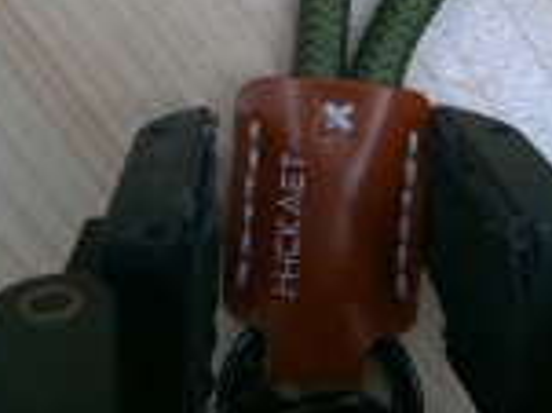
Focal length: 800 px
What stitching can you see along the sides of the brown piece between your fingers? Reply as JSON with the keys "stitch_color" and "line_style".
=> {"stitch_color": "white", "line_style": "dashed"}
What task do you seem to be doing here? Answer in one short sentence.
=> I seem to be gripping a keychain or lanyard by its brown leather-like tag.
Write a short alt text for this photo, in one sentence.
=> A brown tag with a green cord sits between two dark gripper fingers above a light wood-look surface.
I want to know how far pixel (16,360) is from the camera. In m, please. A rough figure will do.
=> 0.06
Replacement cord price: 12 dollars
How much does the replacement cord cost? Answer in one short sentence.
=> The replacement cord costs 12 dollars.
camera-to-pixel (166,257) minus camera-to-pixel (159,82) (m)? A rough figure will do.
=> -0.04
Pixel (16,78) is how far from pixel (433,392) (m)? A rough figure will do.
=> 0.07
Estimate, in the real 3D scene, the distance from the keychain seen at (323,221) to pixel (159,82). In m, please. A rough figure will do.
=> 0.04
